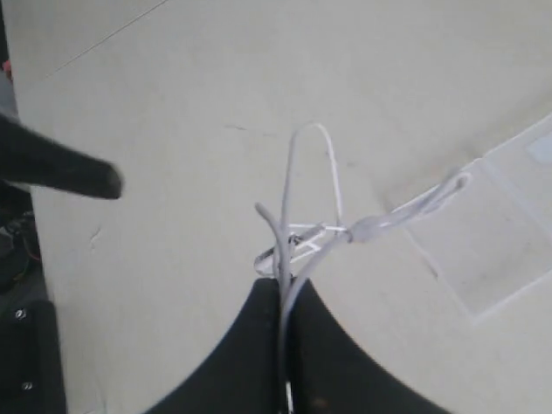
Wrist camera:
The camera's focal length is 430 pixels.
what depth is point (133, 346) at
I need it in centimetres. 44.2
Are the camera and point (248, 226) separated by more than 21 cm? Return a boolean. true
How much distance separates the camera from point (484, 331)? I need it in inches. 13.8
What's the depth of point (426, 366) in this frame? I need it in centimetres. 35.4
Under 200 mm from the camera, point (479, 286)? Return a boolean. false
